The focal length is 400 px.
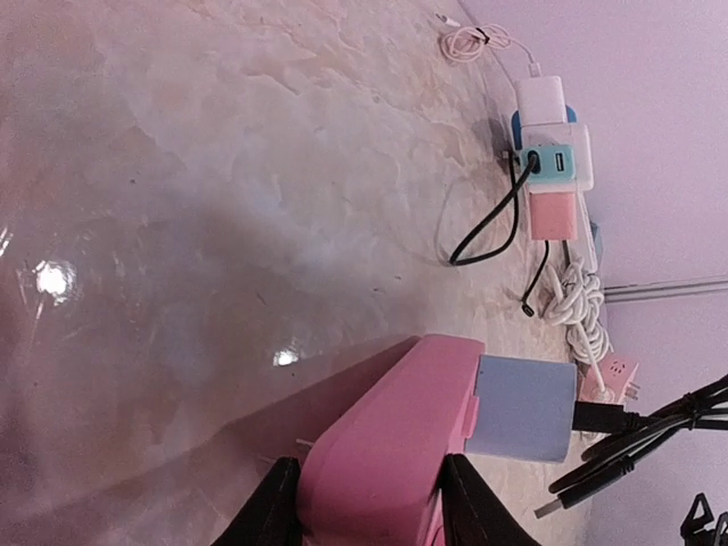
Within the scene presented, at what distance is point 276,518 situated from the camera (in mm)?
71

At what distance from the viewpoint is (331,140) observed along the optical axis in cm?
16.8

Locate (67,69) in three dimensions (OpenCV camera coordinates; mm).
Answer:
(-86, -59, 84)

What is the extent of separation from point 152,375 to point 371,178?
0.130m

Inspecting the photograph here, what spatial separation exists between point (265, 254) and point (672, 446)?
95.9 centimetres

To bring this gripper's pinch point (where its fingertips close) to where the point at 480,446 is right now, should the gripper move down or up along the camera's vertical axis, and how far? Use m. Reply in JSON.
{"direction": "down", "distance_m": 0.022}

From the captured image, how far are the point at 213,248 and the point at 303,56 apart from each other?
0.098 m

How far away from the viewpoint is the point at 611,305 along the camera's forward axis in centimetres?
89.4

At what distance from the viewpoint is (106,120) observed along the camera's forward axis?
0.309ft

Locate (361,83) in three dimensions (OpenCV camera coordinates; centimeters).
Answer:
(-0.2, -9.7, 18.9)

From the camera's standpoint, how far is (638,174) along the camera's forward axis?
0.495m

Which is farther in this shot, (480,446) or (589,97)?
(589,97)

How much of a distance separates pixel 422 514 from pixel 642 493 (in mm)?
930

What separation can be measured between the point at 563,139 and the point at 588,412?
0.710ft

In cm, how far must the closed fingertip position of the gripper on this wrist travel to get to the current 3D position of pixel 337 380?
6.4

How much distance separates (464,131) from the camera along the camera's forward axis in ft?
0.914

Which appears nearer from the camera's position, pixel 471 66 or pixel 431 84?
pixel 431 84

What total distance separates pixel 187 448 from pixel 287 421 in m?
0.040

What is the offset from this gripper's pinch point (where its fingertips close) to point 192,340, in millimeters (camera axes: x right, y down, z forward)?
(-53, -31, 18)

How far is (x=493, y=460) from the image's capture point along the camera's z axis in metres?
0.265

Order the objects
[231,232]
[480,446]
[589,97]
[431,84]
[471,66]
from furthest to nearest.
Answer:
[589,97] > [471,66] > [431,84] > [480,446] > [231,232]

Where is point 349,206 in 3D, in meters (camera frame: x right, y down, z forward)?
(-0.007, -0.029, 0.172)

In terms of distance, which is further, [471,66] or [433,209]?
[471,66]

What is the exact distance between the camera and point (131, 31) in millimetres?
99

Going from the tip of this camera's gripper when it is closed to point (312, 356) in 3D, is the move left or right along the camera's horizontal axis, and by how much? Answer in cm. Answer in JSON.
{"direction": "left", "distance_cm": 2.1}

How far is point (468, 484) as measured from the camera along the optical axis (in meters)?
0.076

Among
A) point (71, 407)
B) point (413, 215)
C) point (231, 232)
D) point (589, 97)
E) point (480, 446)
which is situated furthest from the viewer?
point (589, 97)
